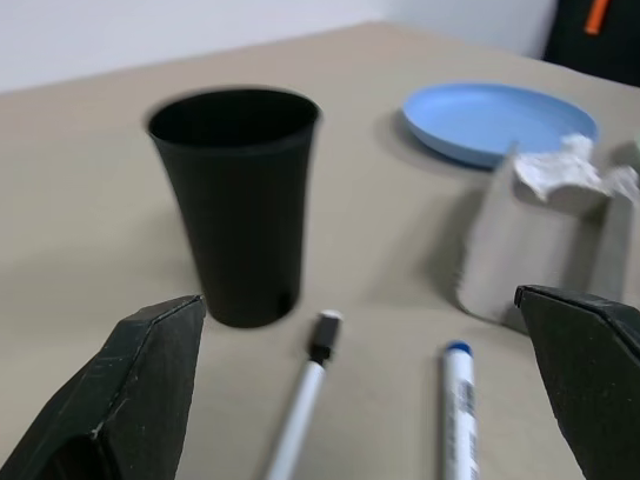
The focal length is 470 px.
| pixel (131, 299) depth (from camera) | 26 centimetres. |
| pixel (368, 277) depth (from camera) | 28 centimetres. |
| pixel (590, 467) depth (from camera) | 8 centimetres. |
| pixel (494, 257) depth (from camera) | 29 centimetres. |
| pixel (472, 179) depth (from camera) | 38 centimetres. |
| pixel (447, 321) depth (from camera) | 25 centimetres. |
